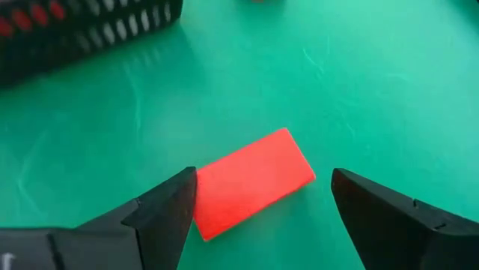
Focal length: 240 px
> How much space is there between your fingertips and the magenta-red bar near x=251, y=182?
0.6 cm.
